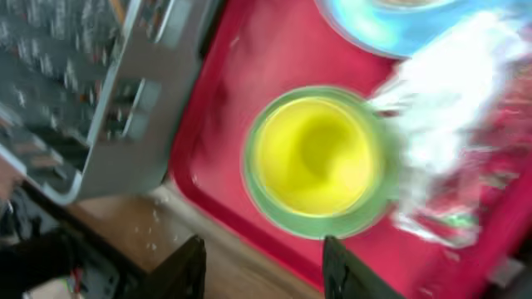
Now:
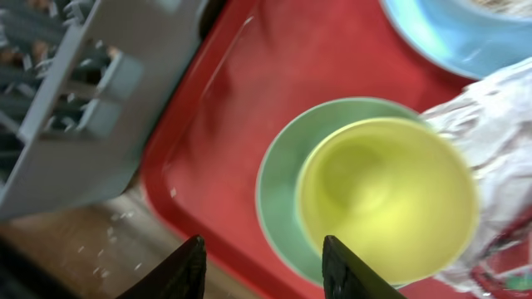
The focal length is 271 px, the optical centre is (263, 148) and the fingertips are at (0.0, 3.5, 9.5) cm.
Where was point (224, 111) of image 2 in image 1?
[224, 113]
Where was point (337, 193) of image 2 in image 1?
[313, 164]
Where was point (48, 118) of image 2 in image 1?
[103, 130]
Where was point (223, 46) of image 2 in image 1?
[218, 63]
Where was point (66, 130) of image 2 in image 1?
[115, 138]
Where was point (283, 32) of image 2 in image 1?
[262, 45]
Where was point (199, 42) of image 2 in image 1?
[201, 62]
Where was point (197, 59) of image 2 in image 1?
[201, 75]
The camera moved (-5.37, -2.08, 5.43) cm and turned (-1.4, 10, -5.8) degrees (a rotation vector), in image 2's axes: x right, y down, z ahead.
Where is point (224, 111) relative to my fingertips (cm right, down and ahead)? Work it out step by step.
Match in image 1: (224, 113)
Lens distortion: small
Without the rotation = (224, 113) rotated by (1.4, -10, 5.8) degrees = (178, 98)
Shift in x = 178 − 224 = -46 px
Pixels from centre = 178 − 263 = -85 px
Depth = (focal length × move right − pixels from centre × move ahead) / shift = (271 × (-5.37) − (-85) × 5.43) / (-46) = (-1455.27 − (-461.55)) / (-46) = -993.72 / (-46) = 21.6 cm
Right of the camera = (x − centre x) × depth / focal length = (224 − 263) × 21.6 / 271 = -3.1 cm
Down from the camera = (y − centre y) × depth / focal length = (111 − 148) × 21.6 / 271 = -2.9 cm
From the fingertips = (right, down, depth) − fingertips = (-3.1, -2.9, 21.6) − (0.0, 3.5, 9.5) = (-3.1, -6.4, 12.1) cm
Between the fingers? no
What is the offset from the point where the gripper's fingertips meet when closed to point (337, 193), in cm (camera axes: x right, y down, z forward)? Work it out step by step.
Match in image 1: (313, 164)
Lens distortion: small
Without the rotation = (313, 164) rotated by (1.4, -10, 5.8) degrees = (264, 160)
Shift in x = 264 − 337 = -73 px
Pixels from centre = 264 − 263 = 1 px
Depth = (focal length × move right − pixels from centre × move ahead) / shift = (271 × (-5.37) − 1 × 5.43) / (-73) = (-1455.27 − 5.43) / (-73) = -1460.7 / (-73) = 20.0 cm
Right of the camera = (x − centre x) × depth / focal length = (337 − 263) × 20.0 / 271 = 5.5 cm
Down from the camera = (y − centre y) × depth / focal length = (193 − 148) × 20.0 / 271 = 3.3 cm
From the fingertips = (right, down, depth) − fingertips = (5.5, 3.3, 20.0) − (0.0, 3.5, 9.5) = (5.5, -0.2, 10.5) cm
Between the fingers? no
